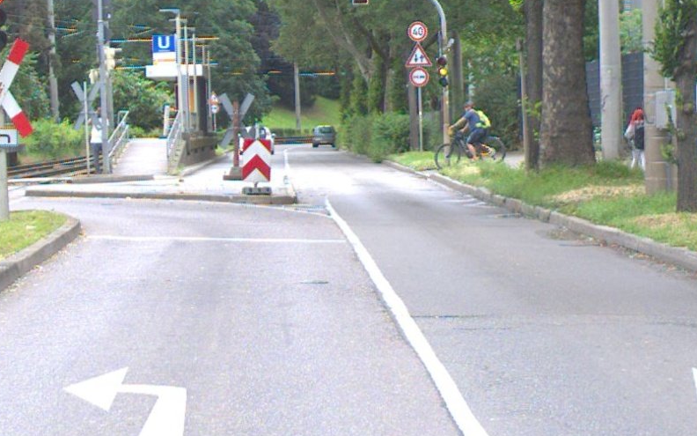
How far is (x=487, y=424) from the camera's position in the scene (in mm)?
15151

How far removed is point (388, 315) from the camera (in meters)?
22.4

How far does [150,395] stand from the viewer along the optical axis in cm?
1631

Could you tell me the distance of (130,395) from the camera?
16.3 meters

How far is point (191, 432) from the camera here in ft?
47.8

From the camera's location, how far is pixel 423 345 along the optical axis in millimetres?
19495
